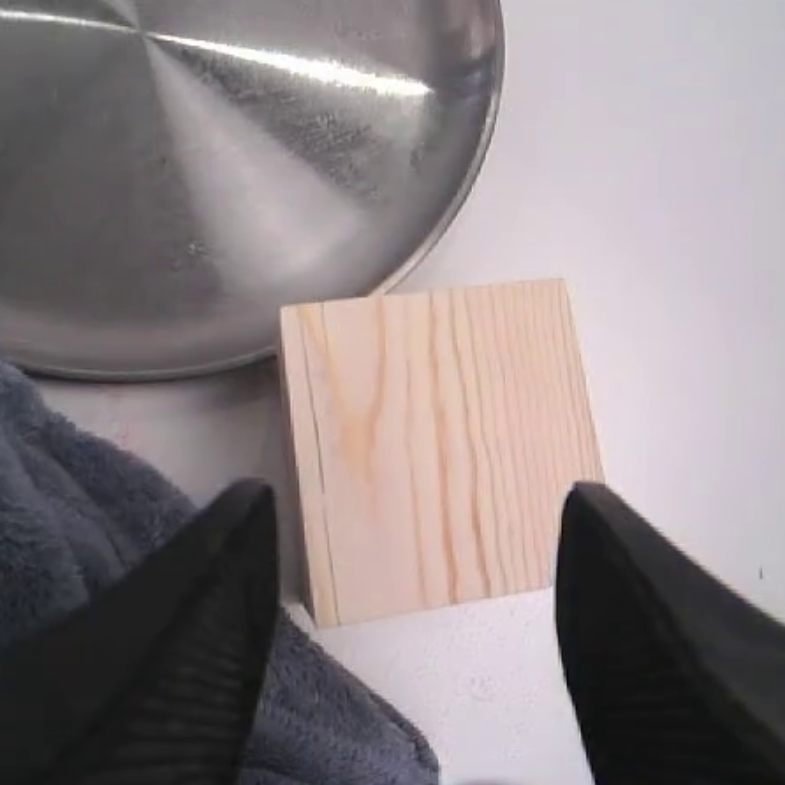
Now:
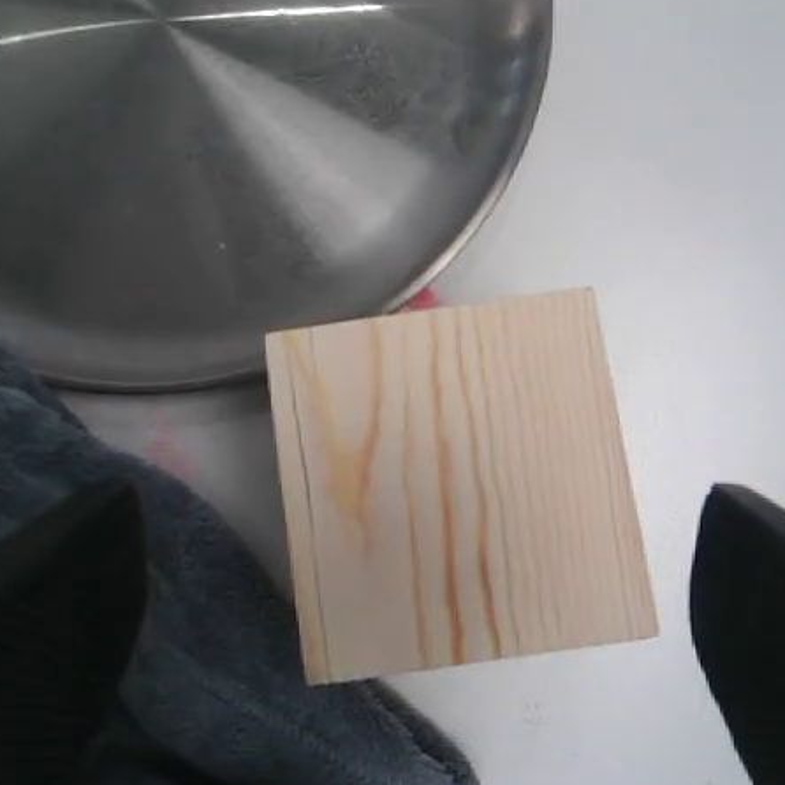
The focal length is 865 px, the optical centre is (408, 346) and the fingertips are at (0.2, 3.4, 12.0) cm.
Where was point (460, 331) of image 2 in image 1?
[454, 311]
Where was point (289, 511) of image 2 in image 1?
[301, 471]
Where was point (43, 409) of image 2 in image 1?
[32, 384]
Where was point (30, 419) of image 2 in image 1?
[25, 392]
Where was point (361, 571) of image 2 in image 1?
[368, 523]
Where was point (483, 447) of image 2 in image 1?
[474, 414]
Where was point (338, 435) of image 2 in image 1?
[348, 401]
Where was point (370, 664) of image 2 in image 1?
[375, 608]
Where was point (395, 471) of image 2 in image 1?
[398, 434]
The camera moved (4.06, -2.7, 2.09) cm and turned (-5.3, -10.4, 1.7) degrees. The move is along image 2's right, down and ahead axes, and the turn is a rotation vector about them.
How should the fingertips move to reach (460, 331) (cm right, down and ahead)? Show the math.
In image 1: (454, 311)
Lens distortion: small
With the camera's turn undone = (454, 311) rotated by (5.3, 10.4, -1.7) degrees = (614, 224)
Disparity in x = 614 - 460 = 154 px
Pixels from centre = 614 - 408 = 206 px
Depth = (focal length * move right - pixels from centre * move ahead) / disparity = (865 * 4.06 - 206 * 2.09) / 154 = (3511.9 - 430.54) / 154 = 3081.36 / 154 = 20.0 cm
Right of the camera = (x - centre x) * depth / focal length = (460 - 408) * 20.0 / 865 = 1.2 cm
Down from the camera = (y - centre y) * depth / focal length = (331 - 346) * 20.0 / 865 = -0.3 cm
Offset = (right, down, depth) - fingertips = (1.2, -0.3, 20.0) - (0.2, 3.4, 12.0) = (1.0, -3.7, 8.0) cm
Between the fingers? no
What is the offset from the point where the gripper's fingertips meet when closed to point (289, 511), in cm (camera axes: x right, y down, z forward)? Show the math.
In image 1: (301, 471)
Lens distortion: small
With the camera's turn undone = (301, 471) rotated by (5.3, 10.4, -1.7) degrees = (461, 390)
Disparity in x = 461 - 289 = 172 px
Pixels from centre = 461 - 408 = 53 px
Depth = (focal length * move right - pixels from centre * move ahead) / disparity = (865 * 4.06 - 53 * 2.09) / 172 = (3511.9 - 110.77) / 172 = 3401.13 / 172 = 19.8 cm
Right of the camera = (x - centre x) * depth / focal length = (289 - 408) * 19.8 / 865 = -2.7 cm
Down from the camera = (y - centre y) * depth / focal length = (511 - 346) * 19.8 / 865 = 3.8 cm
Offset = (right, down, depth) - fingertips = (-2.7, 3.8, 19.8) - (0.2, 3.4, 12.0) = (-2.9, 0.4, 7.8) cm
Between the fingers? no
